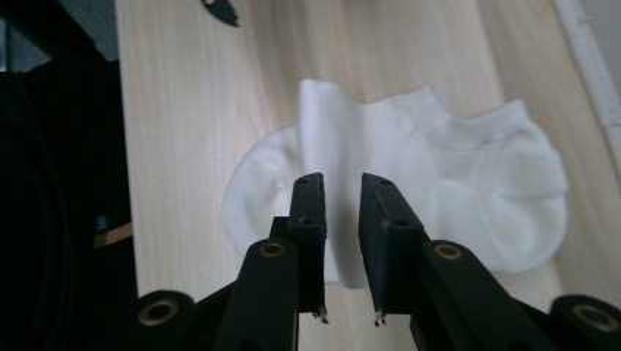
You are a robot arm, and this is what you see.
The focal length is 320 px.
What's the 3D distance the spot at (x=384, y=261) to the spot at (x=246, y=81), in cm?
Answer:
14.3 cm
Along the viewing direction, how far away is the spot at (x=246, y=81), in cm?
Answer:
18.0 cm
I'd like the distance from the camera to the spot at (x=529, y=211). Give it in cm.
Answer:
15.1 cm
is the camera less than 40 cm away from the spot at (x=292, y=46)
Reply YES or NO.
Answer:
YES
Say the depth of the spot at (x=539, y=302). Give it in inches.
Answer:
5.7 in
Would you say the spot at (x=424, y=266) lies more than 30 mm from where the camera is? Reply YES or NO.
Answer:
YES
